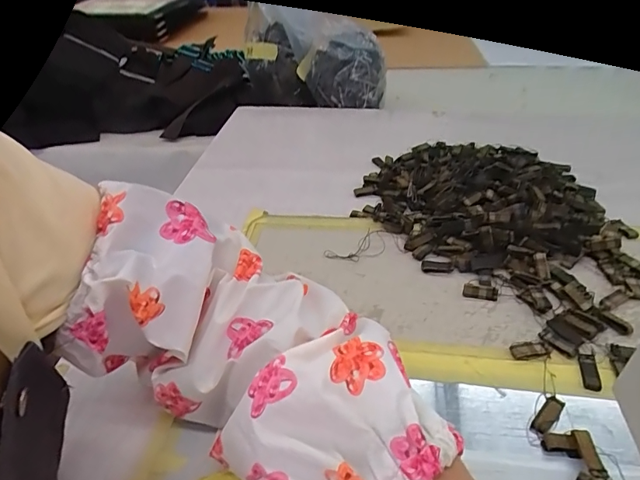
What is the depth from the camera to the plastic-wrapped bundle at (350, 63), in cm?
70.8
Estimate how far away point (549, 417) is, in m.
0.265
